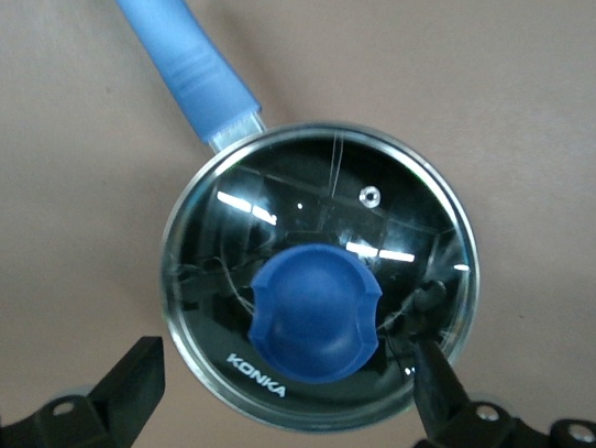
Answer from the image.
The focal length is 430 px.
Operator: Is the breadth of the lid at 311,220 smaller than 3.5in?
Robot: No
